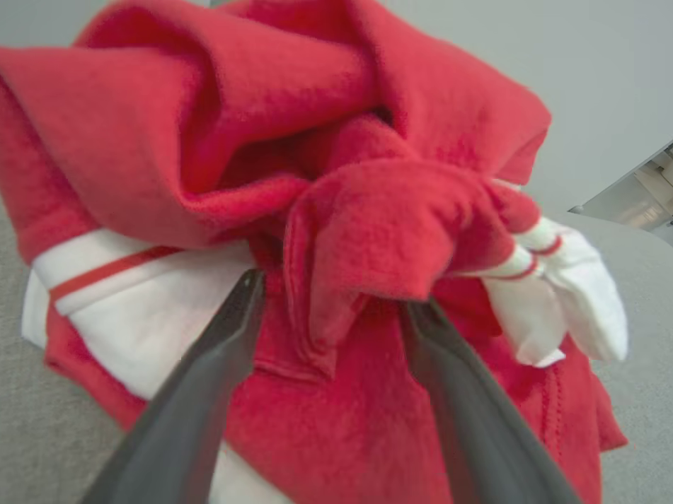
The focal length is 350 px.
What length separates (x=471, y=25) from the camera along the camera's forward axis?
1.549ft

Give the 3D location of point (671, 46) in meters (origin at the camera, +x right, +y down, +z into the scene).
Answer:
(0.571, -0.351, 0.584)

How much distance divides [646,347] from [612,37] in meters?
0.510

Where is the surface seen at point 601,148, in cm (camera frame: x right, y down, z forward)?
(58.4, -22.9, 77.9)

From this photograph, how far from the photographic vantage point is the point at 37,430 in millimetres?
103

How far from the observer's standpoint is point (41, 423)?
104 millimetres

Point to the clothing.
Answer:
(289, 139)

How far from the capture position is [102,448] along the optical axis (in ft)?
0.345

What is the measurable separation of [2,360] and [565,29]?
708mm

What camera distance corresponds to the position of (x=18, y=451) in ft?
0.324

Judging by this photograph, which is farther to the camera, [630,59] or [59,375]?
[630,59]

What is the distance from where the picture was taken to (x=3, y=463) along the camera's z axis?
96 millimetres

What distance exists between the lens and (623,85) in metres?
0.636

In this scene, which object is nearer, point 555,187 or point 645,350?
point 645,350

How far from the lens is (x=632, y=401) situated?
9.54 inches

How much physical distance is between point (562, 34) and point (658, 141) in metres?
0.513

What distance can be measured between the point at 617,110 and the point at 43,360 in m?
0.930

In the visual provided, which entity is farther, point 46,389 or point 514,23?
point 514,23
